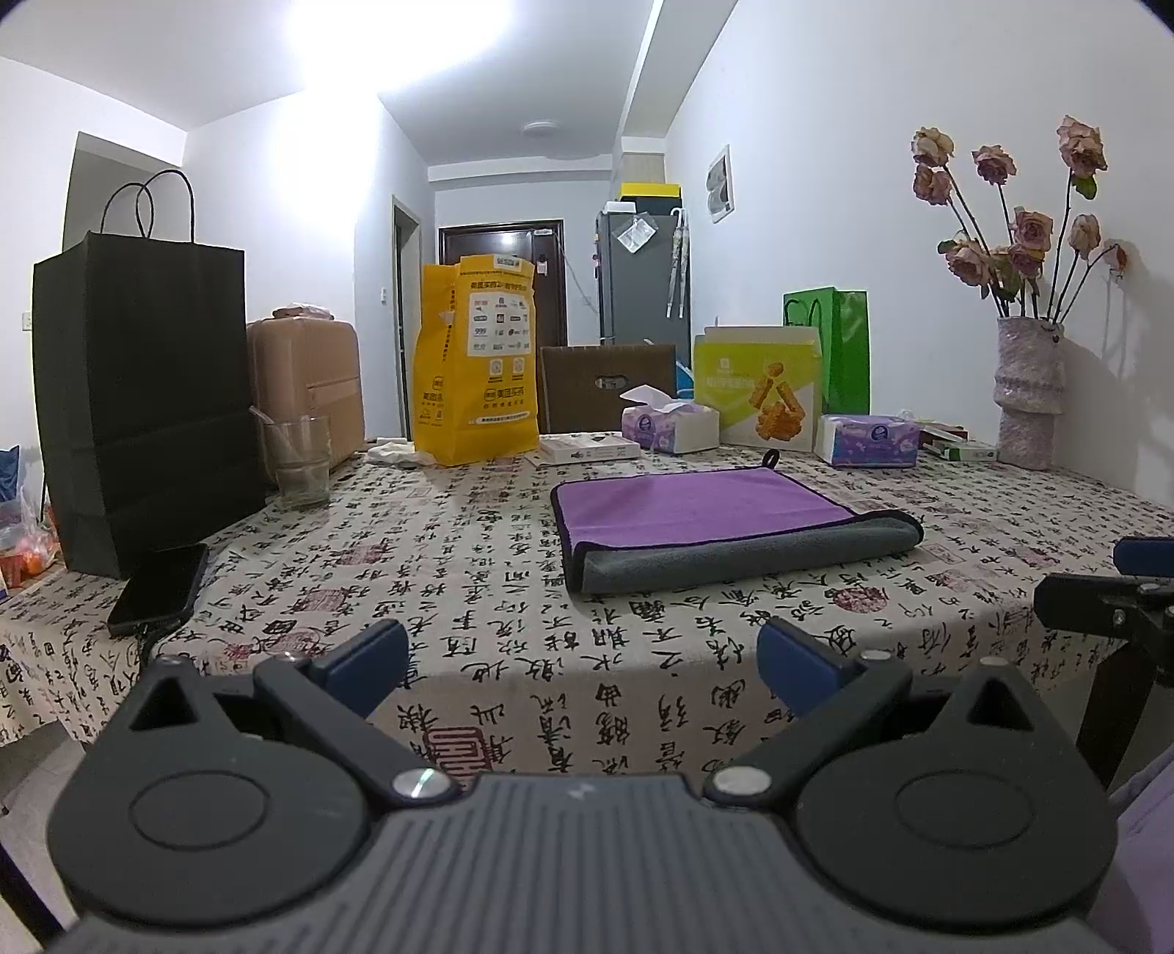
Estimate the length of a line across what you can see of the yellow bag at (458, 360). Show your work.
Physical span ≈ 18.7 cm
Endpoints: (413, 361), (535, 359)
Apparent span = √((535 − 413)² + (361 − 359)²) = 122 px
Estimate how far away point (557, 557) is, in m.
0.429
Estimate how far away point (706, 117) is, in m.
2.411
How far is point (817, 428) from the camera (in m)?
0.782
